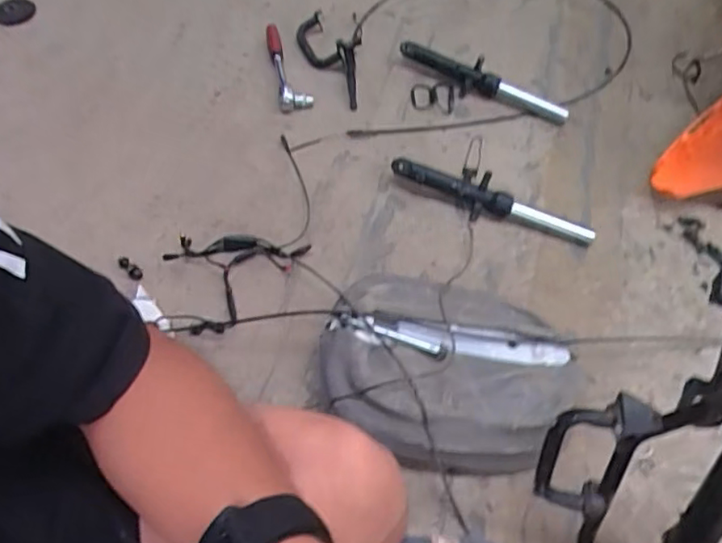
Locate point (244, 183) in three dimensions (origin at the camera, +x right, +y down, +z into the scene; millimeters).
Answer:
(-193, -146, 1021)

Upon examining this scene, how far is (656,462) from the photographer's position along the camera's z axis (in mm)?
826

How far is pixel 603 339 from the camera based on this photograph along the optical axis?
87.3 centimetres

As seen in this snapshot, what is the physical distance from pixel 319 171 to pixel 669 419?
0.631 metres

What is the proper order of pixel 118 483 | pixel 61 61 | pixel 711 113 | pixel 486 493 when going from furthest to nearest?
pixel 61 61, pixel 711 113, pixel 486 493, pixel 118 483

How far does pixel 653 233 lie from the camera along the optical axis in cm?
101.7

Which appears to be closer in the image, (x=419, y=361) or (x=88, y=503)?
(x=88, y=503)

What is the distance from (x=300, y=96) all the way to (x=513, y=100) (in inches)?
14.78

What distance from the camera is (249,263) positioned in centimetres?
93.0

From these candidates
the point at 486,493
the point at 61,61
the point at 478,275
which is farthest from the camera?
the point at 61,61

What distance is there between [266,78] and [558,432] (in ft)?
2.497

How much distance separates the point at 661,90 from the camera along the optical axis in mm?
1188

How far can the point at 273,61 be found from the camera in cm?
109.4

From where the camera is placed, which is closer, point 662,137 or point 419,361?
point 419,361

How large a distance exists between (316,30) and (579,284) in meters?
0.644

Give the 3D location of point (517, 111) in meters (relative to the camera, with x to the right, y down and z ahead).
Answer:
(0.277, -0.283, 1.099)

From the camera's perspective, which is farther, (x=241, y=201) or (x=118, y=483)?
(x=241, y=201)

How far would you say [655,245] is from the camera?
39.87 inches

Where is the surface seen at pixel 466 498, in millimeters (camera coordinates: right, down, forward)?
(134, 289, 782)

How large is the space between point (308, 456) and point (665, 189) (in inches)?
34.96

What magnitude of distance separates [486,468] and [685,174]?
2.000 ft

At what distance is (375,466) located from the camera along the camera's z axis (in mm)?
375

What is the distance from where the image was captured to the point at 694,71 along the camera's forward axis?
3.944ft
